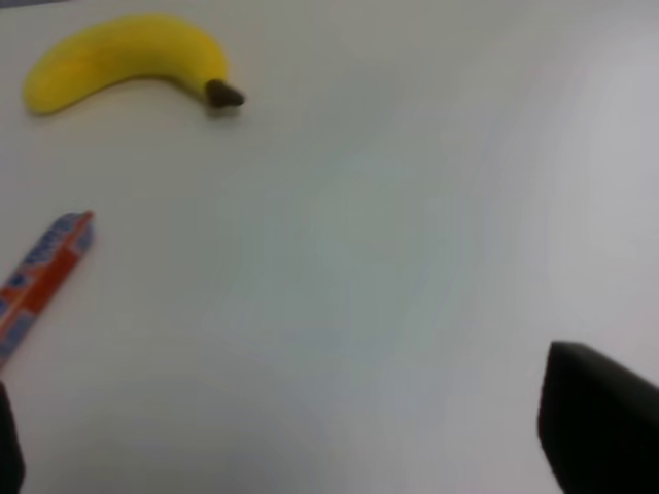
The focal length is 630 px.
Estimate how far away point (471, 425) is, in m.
0.362
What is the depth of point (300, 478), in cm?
35.7
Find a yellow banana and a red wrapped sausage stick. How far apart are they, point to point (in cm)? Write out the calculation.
Yellow banana: pixel (125, 57), depth ≈ 53.7 cm
Red wrapped sausage stick: pixel (41, 272), depth ≈ 41.7 cm
Offset across the image ≈ 17.9 cm
Depth offset = 53.7 − 41.7 = 12.0 cm
Straight-line distance = √(offset across the image² + depth offset²) = √(17.9² + 12.0²) = 21.6 cm
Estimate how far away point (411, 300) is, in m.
0.409
